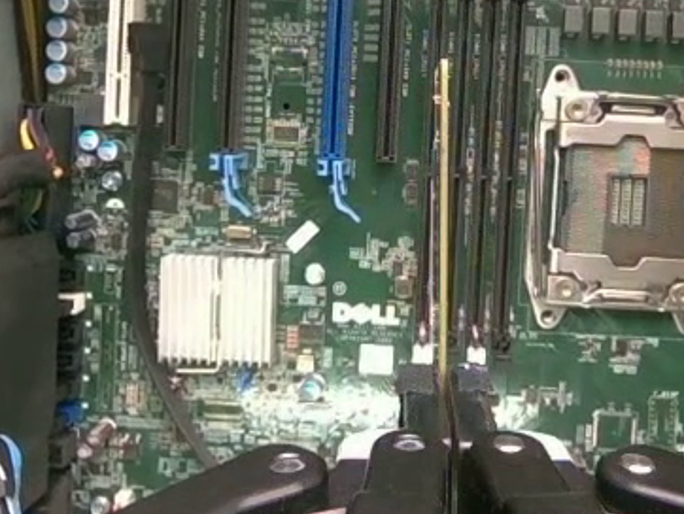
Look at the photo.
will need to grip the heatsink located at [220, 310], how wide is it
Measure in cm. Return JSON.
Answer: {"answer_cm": 4.6}
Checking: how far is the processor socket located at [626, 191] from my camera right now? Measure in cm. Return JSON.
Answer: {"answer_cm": 29.1}
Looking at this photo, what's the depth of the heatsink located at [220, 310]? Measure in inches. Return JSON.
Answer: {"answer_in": 11.4}
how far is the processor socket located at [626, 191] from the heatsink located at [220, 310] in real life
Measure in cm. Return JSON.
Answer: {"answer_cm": 16.5}
